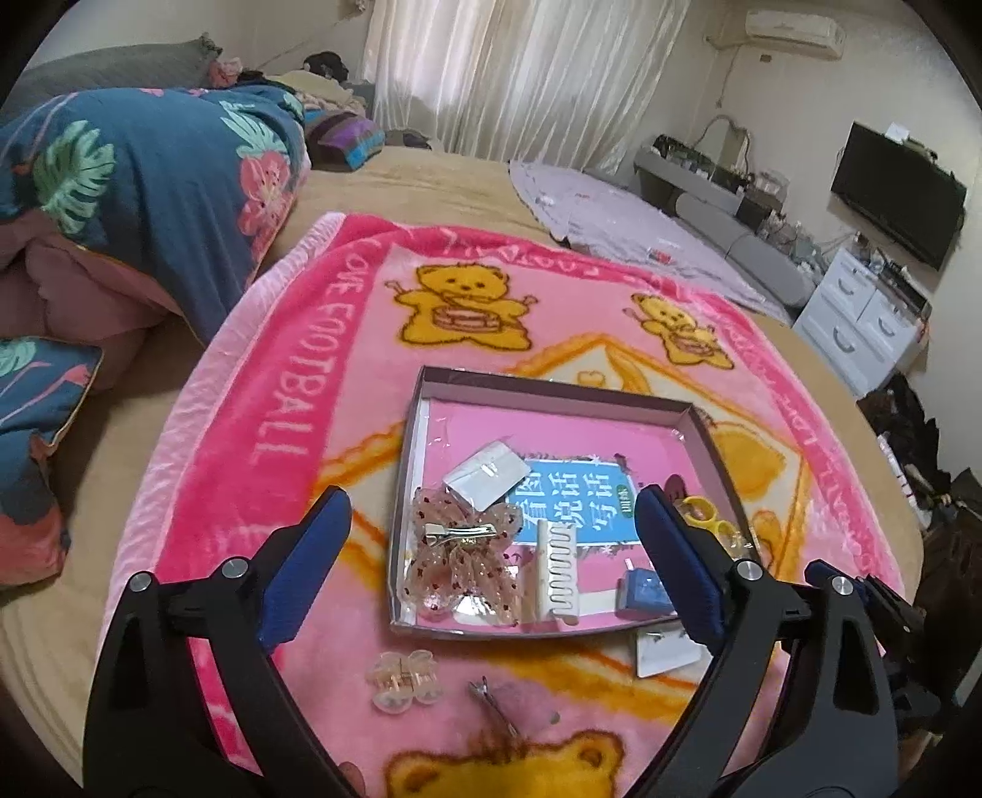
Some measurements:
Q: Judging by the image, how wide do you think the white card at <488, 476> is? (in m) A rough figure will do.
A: 0.04 m.
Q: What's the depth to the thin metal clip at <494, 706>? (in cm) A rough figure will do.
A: 16 cm.
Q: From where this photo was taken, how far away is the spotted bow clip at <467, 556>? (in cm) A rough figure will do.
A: 22 cm.
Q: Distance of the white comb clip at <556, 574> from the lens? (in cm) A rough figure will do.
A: 22 cm.
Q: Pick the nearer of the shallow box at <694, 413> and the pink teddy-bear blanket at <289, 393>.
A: The pink teddy-bear blanket.
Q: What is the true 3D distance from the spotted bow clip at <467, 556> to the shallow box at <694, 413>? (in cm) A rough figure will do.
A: 30 cm.
